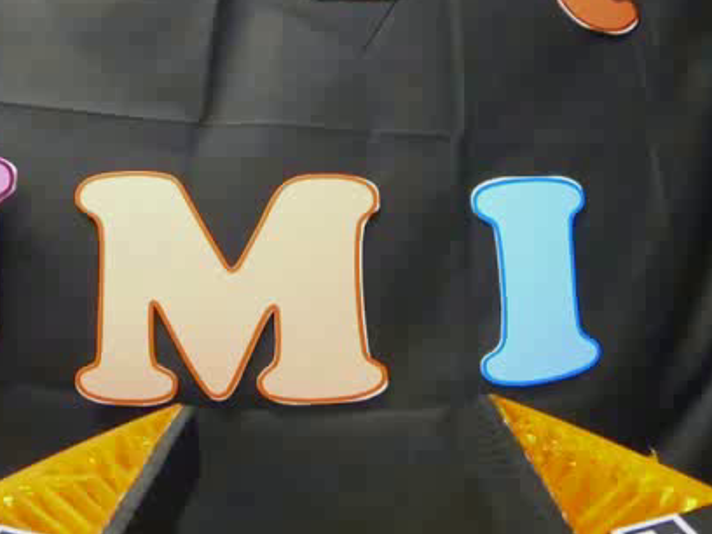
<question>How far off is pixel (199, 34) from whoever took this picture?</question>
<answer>65.4 cm</answer>
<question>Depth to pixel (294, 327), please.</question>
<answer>63.9 cm</answer>
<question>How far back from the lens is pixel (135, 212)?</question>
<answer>61.1 cm</answer>
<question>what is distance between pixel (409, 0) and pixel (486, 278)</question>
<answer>46.8 cm</answer>
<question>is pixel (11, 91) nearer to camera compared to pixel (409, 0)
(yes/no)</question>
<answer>yes</answer>
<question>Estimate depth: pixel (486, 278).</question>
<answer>68.9 cm</answer>
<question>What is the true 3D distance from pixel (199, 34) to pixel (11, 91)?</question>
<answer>26.7 cm</answer>
